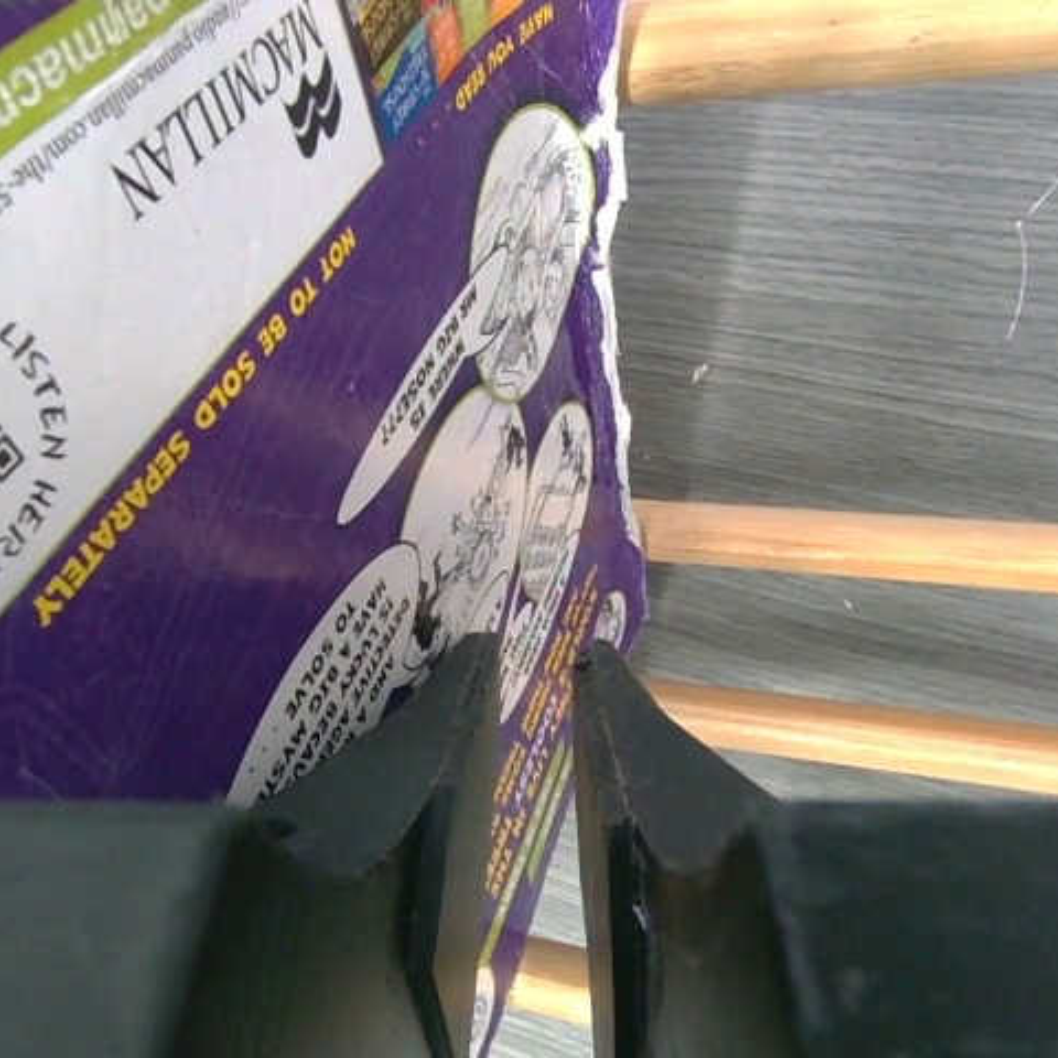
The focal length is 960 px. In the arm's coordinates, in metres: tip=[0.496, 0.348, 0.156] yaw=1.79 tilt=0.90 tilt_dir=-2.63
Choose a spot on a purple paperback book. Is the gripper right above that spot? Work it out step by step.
Purple paperback book: at (131, 417)
Going straight down, the gripper lands at: (698, 592)
Offset right in the image ~ -0.008 m
Offset up in the image ~ 0.029 m
Image right, in the arm's axes = (cos(yaw), sin(yaw)) = (cos(1.79), sin(1.79)) = (-0.217, 0.976)
Image up, in the arm's axes = (-sin(yaw), cos(yaw)) = (-0.976, -0.217)
Move = offset right * image right + offset up * image up = -0.008 * (-0.217, 0.976) + 0.029 * (-0.976, -0.217) = (-0.027, -0.014) m
Goal = tip + move = (0.496, 0.348) + (-0.027, -0.014) = (0.469, 0.334) m
Length of the move = sqrt((-0.027)**2 + (-0.014)**2) = 0.030 m
Lined up (within 0.02 m)? 0.030 >= 0.02, so no
